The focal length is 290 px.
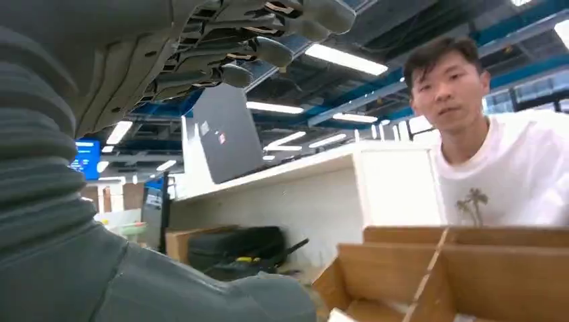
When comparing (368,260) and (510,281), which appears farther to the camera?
(368,260)

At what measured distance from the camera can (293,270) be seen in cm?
73.5

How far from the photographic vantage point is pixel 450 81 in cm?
62.0

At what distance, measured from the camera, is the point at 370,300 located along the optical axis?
0.853ft

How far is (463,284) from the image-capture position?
0.199 m

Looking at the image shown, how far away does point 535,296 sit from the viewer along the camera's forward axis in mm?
173

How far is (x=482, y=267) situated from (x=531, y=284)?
26mm

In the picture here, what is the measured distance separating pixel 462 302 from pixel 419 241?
5.9 centimetres

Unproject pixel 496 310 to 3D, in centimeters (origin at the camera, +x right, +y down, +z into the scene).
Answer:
(13.5, 9.5, 18.8)

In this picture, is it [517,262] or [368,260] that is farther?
[368,260]

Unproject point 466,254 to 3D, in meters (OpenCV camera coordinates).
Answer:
(0.119, 0.060, 0.195)

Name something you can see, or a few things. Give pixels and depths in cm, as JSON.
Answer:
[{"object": "box", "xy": [470, 269], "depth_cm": 19.5}]

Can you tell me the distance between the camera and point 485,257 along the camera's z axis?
0.187 meters

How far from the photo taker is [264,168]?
1.919 ft

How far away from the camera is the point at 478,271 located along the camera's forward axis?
0.627ft

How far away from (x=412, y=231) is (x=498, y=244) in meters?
0.065

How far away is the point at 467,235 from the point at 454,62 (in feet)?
1.732
